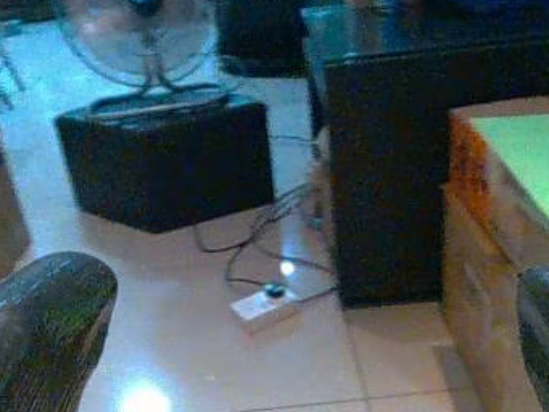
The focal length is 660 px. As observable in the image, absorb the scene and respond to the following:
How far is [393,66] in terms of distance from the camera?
105.2cm

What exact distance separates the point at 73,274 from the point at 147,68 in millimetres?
1579

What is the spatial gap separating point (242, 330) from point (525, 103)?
25.66 inches

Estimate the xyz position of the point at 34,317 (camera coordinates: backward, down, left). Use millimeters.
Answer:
(-76, 13, 28)

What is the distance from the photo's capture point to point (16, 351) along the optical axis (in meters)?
0.07

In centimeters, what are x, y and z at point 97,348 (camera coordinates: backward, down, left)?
(-9.8, 2.2, 2.7)

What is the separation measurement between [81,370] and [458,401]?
107.8cm

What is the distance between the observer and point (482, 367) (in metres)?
1.04

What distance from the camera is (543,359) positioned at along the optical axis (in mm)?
94

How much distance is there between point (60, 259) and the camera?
93mm

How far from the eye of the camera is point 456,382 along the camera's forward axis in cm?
110.7

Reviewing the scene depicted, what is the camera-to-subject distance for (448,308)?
3.952 ft

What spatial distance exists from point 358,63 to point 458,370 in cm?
54.9

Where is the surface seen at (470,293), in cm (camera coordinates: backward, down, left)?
(-105.5, 14.3, -31.5)

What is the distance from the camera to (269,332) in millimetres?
1258

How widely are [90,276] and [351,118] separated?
102.0cm

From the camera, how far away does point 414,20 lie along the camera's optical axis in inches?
48.22
